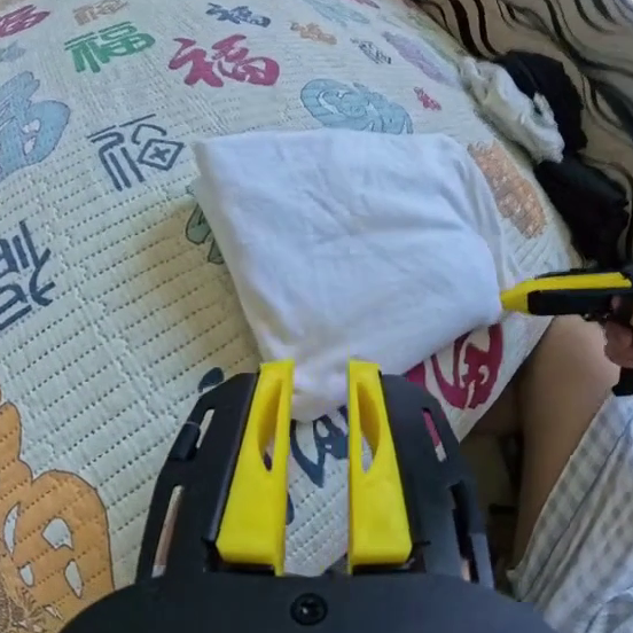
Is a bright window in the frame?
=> no
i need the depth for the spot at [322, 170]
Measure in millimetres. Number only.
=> 207
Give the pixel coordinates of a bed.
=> [48, 276]
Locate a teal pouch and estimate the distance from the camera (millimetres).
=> teal pouch not found
